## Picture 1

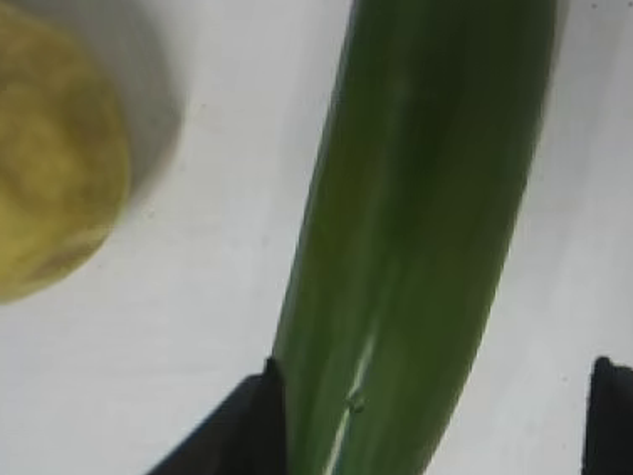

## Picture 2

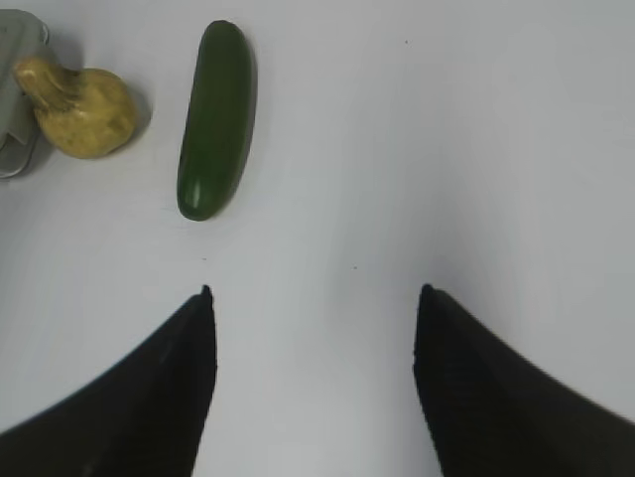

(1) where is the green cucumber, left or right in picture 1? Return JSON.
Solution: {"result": "right"}
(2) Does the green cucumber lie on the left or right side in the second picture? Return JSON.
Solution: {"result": "left"}
